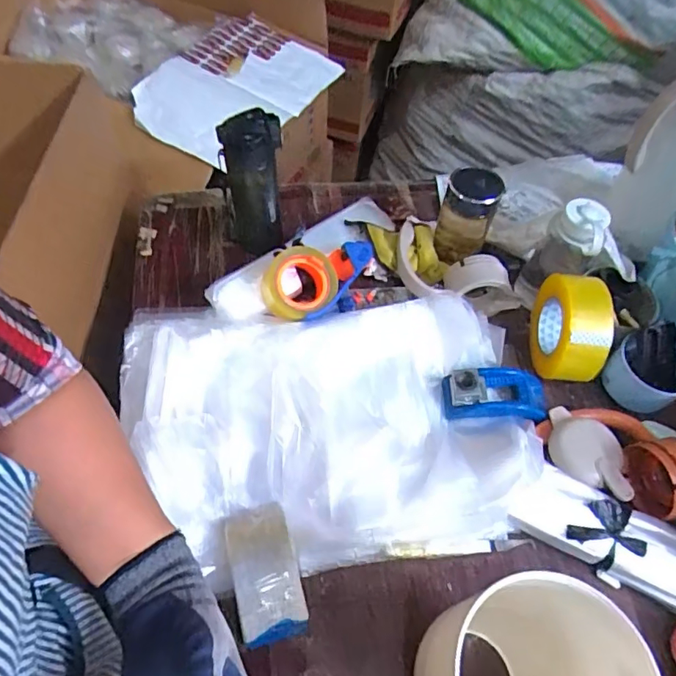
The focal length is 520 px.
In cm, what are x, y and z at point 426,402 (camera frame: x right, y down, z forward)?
(10.8, 7.9, 64.1)

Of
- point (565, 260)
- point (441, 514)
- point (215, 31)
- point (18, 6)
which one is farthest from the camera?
point (18, 6)

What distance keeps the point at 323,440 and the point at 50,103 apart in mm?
552

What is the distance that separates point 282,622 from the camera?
506mm

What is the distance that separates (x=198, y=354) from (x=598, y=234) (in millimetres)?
506

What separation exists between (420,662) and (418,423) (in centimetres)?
24.2

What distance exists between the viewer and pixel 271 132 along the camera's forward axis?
59.5 centimetres

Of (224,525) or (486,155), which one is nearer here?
(224,525)

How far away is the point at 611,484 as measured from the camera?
591 millimetres

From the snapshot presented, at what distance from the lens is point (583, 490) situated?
0.57 m

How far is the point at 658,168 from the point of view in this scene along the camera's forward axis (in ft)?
2.45

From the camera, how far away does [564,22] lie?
106.7cm

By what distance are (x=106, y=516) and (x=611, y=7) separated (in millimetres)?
1251

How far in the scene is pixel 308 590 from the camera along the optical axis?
0.55 metres

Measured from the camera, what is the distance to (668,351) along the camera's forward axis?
0.66 meters

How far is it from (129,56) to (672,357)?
1028 millimetres

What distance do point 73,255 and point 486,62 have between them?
89.1 centimetres

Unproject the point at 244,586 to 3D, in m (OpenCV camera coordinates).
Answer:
(-0.092, 0.242, 0.509)

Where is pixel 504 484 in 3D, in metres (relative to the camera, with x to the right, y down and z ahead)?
(0.175, 0.154, 0.548)

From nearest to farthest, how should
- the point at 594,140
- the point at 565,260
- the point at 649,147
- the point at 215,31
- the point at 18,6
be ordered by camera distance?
the point at 565,260 < the point at 649,147 < the point at 215,31 < the point at 18,6 < the point at 594,140

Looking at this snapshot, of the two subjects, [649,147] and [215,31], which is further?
[215,31]

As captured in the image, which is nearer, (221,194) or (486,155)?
(221,194)

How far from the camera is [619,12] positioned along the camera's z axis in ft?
3.45
